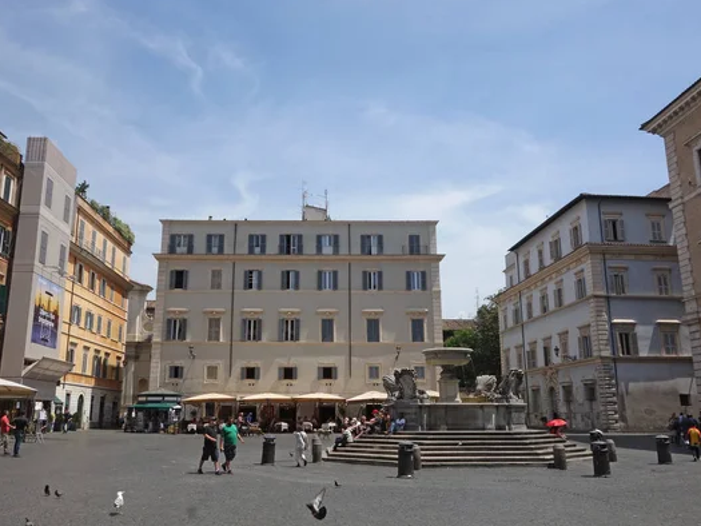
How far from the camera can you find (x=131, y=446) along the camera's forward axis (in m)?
27.3

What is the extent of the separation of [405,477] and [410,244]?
33.5m

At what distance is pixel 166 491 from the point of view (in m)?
13.3

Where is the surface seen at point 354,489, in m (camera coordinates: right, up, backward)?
(0.08, -4.68, -13.81)

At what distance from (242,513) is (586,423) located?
33855mm

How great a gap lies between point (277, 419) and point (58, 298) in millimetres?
16151

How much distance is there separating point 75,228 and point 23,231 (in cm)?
661

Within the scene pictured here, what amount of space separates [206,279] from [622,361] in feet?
91.2

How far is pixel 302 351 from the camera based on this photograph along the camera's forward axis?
152 feet

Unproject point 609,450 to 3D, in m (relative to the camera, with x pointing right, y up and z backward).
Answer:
(7.37, -5.34, -19.18)

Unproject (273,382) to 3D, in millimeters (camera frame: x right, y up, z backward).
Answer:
(-5342, -8238, -45888)

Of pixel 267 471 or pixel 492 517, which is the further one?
pixel 267 471

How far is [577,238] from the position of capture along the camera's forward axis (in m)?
42.5

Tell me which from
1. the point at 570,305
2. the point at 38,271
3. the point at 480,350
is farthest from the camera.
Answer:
the point at 480,350

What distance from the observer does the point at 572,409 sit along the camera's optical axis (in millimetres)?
42270

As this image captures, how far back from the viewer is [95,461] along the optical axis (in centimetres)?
2008

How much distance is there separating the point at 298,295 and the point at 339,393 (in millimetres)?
7455

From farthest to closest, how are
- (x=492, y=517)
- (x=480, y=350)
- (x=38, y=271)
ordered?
(x=480, y=350) > (x=38, y=271) > (x=492, y=517)

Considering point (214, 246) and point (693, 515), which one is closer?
point (693, 515)

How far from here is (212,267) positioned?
157 ft

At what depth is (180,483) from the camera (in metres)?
14.7

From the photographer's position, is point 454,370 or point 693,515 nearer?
point 693,515

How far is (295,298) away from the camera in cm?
4758
